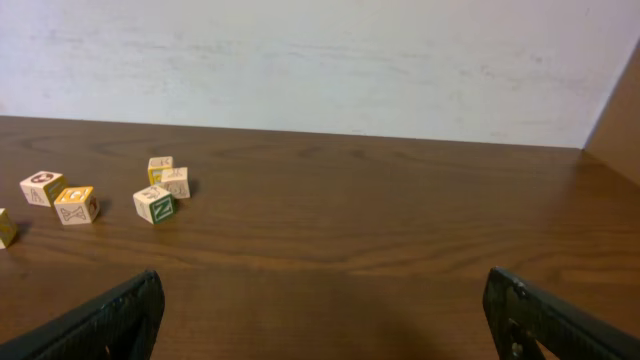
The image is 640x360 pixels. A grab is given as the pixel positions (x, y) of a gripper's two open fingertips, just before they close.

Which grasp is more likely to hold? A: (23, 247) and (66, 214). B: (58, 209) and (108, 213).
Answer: B

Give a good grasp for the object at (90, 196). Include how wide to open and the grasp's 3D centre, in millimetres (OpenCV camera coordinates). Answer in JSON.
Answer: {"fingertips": [[54, 215], [106, 210]], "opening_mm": 52, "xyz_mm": [-265, 39, 361]}

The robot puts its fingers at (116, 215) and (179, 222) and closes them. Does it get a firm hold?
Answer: No

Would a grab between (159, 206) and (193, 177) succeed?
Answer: No

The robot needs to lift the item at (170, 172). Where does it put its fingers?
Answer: [[142, 186], [199, 191]]

